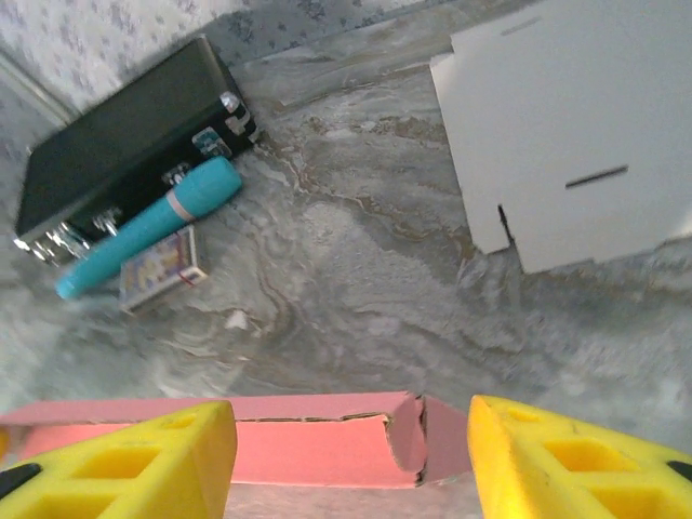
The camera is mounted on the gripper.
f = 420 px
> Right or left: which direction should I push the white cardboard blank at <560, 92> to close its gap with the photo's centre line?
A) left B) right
A
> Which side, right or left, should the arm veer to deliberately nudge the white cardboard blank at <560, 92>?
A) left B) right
B
